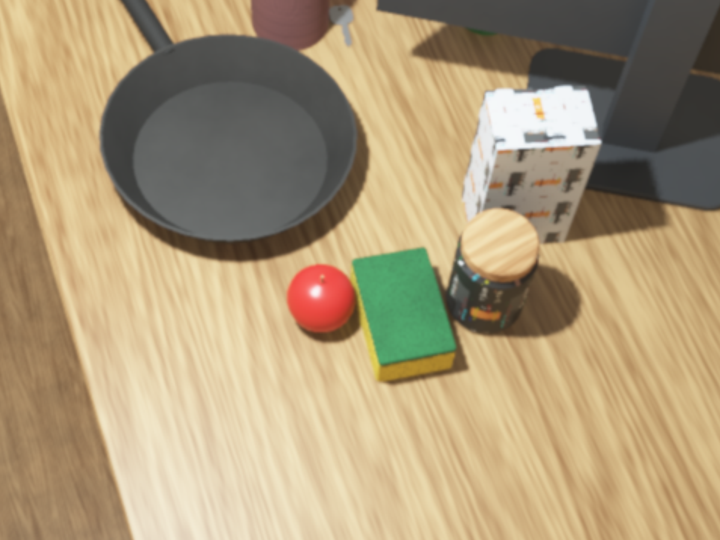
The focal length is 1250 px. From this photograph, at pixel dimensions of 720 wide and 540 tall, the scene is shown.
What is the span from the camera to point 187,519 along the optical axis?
3.430 feet

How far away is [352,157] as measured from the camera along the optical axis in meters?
1.185

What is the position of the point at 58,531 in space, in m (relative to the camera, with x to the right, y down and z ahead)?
(-0.434, 0.378, 1.827)

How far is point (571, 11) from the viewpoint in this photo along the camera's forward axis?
1141 millimetres

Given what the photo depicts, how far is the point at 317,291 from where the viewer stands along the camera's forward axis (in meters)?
1.097

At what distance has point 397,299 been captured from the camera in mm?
1117

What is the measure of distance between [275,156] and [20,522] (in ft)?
2.845

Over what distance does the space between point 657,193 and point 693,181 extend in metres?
0.043

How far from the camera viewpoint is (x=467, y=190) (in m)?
1.195

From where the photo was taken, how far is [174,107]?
1.253m

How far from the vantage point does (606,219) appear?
1220 mm

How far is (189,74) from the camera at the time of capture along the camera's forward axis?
1259 mm

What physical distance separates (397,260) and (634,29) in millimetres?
308

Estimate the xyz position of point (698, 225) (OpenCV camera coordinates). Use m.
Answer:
(0.337, -0.045, 1.223)

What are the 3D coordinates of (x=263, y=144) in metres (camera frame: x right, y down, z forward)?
(-0.094, -0.124, 1.237)

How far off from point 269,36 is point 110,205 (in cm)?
24.7

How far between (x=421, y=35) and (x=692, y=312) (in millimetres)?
413
